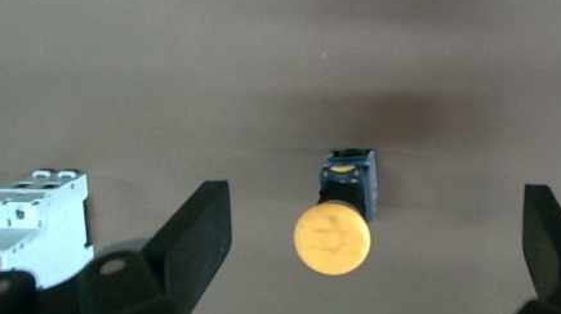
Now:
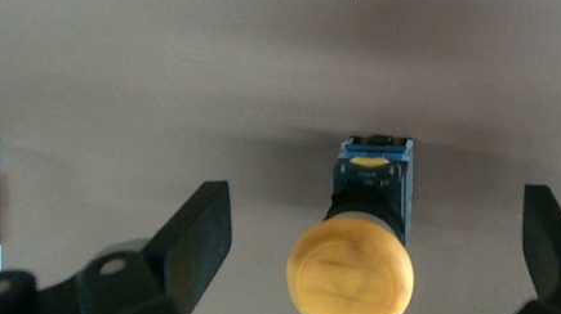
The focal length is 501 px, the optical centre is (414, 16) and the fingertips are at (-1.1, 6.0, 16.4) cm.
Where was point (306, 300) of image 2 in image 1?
[307, 254]
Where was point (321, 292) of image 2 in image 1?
[315, 248]
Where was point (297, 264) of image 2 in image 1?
[299, 233]
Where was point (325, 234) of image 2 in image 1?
[315, 214]
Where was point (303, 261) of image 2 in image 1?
[303, 231]
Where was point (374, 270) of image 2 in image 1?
[345, 233]
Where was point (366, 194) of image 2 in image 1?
[341, 189]
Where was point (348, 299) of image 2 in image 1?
[331, 251]
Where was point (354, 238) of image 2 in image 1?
[332, 215]
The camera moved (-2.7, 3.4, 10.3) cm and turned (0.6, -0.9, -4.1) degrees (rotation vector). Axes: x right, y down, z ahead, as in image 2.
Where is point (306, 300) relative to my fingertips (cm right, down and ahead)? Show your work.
Same point in image 1: (307, 254)
Lens distortion: small
Corrected for the turn = (307, 254) rotated by (-0.6, 0.9, 4.1) degrees = (298, 252)
Parallax in y = 252 - 300 = -48 px
Pixels from centre = 252 - 16 = 236 px
Depth = (focal length · move down - pixels from centre · move ahead) / parallax = (501 · 3.4 - 236 · 10.3) / (-48) = (1703.4 - 2430.8) / (-48) = -727.4 / (-48) = 15.2 cm
Right of the camera = (x - centre x) · depth / focal length = (306 - 414) · 15.2 / 501 = -3.3 cm
Down from the camera = (y - centre y) · depth / focal length = (300 - 16) · 15.2 / 501 = 8.6 cm
Offset = (right, down, depth) - fingertips = (-3.3, 8.6, 15.2) - (-1.1, 6.0, 16.4) = (-2.2, 2.6, -1.2) cm
Would closing now pinch that exact spot? no
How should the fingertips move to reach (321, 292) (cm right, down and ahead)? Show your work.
Same point in image 1: (315, 248)
Lens distortion: small
Corrected for the turn = (315, 248) rotated by (-0.6, 0.9, 4.1) degrees = (306, 246)
Parallax in y = 246 - 292 = -46 px
Pixels from centre = 246 - 16 = 230 px
Depth = (focal length · move down - pixels from centre · move ahead) / parallax = (501 · 3.4 - 230 · 10.3) / (-46) = (1703.4 - 2369) / (-46) = -665.6 / (-46) = 14.5 cm
Right of the camera ≈ -2.7 cm
Down from the camera ≈ 8.1 cm
Offset = (right, down, depth) - fingertips = (-2.7, 8.1, 14.5) - (-1.1, 6.0, 16.4) = (-1.6, 2.1, -1.9) cm
Would closing now pinch that exact spot? no
